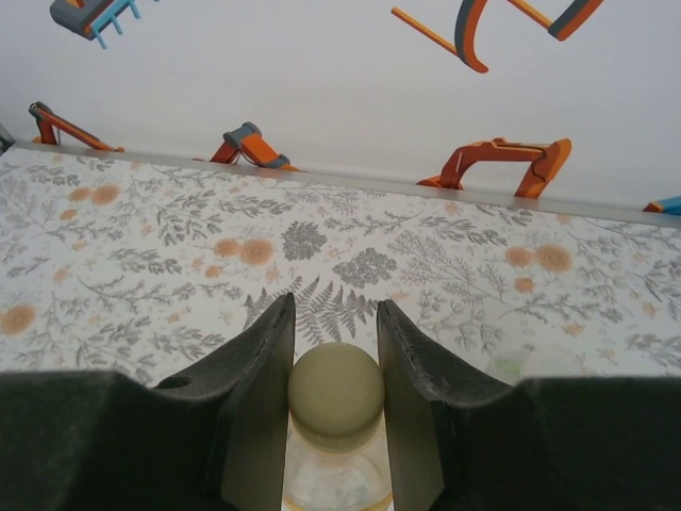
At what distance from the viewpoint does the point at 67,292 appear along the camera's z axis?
513mm

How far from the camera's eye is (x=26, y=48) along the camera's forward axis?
56.5cm

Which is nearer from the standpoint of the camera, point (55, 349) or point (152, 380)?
point (152, 380)

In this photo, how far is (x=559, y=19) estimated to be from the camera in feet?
1.301

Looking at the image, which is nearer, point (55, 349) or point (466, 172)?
point (55, 349)

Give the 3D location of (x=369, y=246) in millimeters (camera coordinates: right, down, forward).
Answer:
(34, -9, 523)

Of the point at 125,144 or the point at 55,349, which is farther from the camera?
the point at 125,144

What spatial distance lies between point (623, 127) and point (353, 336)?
38.4 centimetres

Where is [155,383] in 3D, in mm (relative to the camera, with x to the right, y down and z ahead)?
(-197, 137, 438)

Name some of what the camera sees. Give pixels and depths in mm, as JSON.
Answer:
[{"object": "pale yellowish cap", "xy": [336, 392], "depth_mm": 122}]

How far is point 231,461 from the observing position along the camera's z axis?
0.064 metres

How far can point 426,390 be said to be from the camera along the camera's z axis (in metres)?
0.071

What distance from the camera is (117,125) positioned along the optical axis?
644 millimetres

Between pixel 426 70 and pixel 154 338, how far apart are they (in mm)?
428

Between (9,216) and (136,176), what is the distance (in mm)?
184

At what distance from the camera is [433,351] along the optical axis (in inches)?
3.73

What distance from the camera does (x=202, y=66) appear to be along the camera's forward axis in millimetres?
528

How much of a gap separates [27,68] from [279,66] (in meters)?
0.386
